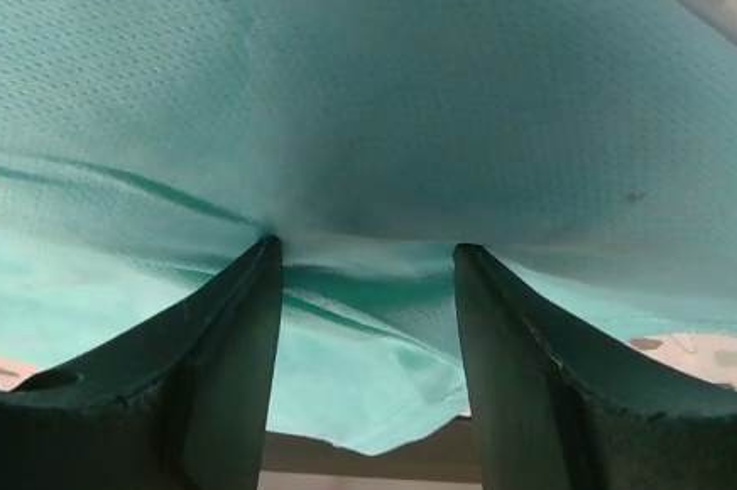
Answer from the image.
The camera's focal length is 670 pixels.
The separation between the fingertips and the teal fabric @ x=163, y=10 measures 7.4 cm.
